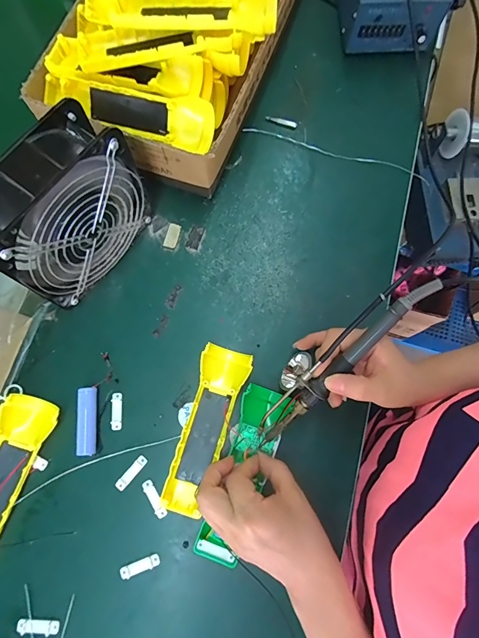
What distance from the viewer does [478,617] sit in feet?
0.624

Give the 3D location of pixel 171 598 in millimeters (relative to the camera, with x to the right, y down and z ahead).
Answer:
(-64, 264, 344)

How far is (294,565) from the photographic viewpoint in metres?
0.273

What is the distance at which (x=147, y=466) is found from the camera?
1.217ft

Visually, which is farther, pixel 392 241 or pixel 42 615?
pixel 392 241

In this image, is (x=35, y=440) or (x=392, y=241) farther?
(x=392, y=241)

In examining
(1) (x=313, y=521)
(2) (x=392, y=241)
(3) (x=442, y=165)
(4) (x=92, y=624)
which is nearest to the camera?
(1) (x=313, y=521)

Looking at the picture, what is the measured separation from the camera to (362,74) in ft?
1.627

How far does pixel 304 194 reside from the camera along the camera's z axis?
0.452 m

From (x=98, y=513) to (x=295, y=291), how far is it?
0.307 metres

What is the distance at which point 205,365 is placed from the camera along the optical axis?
0.375 m

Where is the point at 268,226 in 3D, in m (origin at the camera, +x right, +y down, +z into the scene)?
(0.035, -0.111, 0.439)

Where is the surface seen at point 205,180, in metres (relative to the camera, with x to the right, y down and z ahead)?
(-0.038, -0.154, 0.404)

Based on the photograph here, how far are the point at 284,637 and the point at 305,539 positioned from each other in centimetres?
14.2

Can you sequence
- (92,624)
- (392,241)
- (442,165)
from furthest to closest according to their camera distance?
(442,165) → (392,241) → (92,624)

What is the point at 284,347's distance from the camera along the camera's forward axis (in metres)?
0.401

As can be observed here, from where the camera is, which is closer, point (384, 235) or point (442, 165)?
point (384, 235)

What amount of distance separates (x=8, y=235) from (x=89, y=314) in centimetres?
14.4

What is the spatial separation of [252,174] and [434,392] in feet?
1.055

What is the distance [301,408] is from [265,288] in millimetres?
150

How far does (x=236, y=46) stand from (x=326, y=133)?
0.510 feet

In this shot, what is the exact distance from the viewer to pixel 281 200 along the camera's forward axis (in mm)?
446

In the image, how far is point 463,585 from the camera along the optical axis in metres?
0.202
